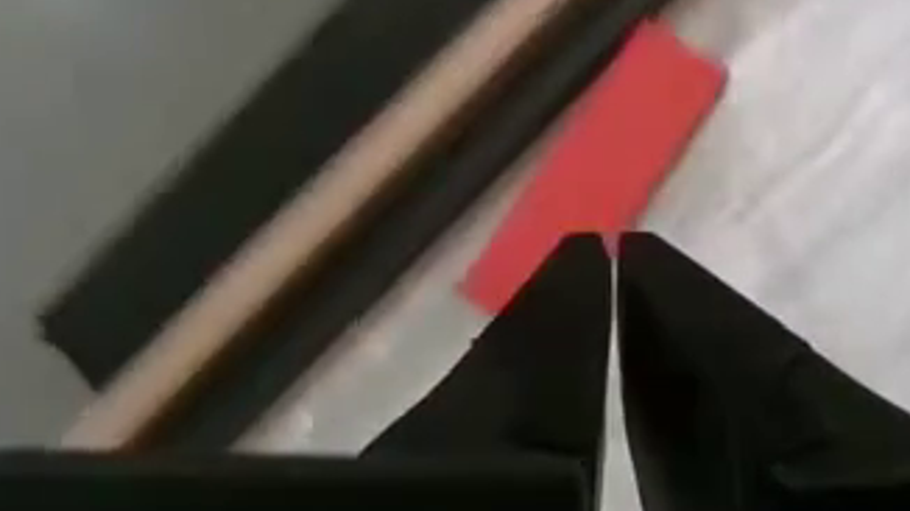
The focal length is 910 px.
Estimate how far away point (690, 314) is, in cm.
8.2
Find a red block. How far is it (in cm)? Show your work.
Position in the image: (649, 99)
Edges: (548, 150), (641, 212)
Apparent size = sqrt((641 - 548)**2 + (212 - 150)**2) = 112 px
Real size ~ 3.3 cm
Distance = focal length * real size / apparent size = 910 * 3.3 / 112 = 26.8 cm
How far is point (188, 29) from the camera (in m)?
1.20
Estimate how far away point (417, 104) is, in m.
0.27
